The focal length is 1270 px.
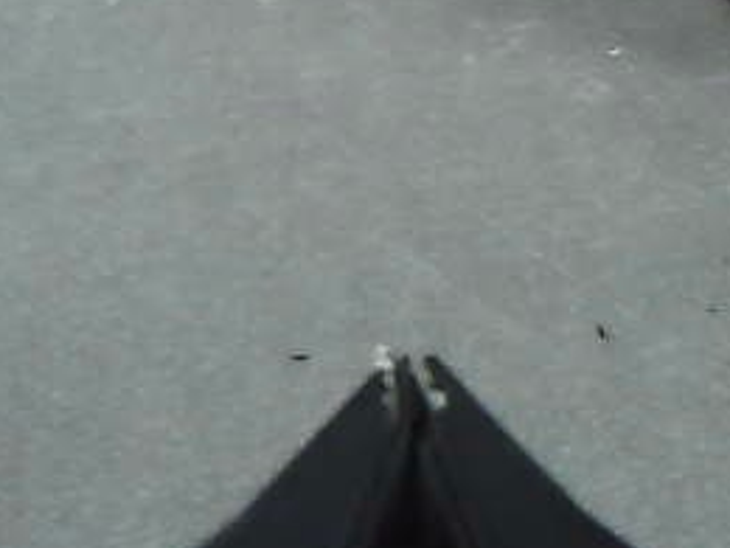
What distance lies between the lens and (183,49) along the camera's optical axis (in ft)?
1.42

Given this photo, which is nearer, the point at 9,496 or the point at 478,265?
the point at 9,496

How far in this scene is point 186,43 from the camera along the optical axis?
17.20 inches

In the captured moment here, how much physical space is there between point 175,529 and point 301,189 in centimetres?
11.9

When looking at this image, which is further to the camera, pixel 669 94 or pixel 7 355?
pixel 669 94

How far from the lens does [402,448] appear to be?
109 mm

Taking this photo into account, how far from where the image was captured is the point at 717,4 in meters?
0.42

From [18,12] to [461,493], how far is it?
405 mm

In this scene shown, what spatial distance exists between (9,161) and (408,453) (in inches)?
12.01

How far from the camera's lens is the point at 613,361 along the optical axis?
30.0cm

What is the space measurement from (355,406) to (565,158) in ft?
0.84

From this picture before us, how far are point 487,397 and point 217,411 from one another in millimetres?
62

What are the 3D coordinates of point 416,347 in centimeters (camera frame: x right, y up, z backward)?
(1.3, -1.7, -31.0)

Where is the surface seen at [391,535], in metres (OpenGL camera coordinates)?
(0.002, -0.021, -0.106)

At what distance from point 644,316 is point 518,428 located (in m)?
0.05

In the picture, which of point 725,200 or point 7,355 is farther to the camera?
point 725,200

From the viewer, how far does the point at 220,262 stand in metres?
0.34

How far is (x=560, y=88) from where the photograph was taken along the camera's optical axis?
393 mm

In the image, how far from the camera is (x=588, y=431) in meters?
0.28

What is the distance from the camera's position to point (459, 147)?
1.225ft

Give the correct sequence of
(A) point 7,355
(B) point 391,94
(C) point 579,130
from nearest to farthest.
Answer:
(A) point 7,355
(C) point 579,130
(B) point 391,94

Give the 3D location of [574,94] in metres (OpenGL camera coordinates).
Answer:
(0.065, 0.056, -0.389)

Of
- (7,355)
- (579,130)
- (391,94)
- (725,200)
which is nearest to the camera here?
(7,355)
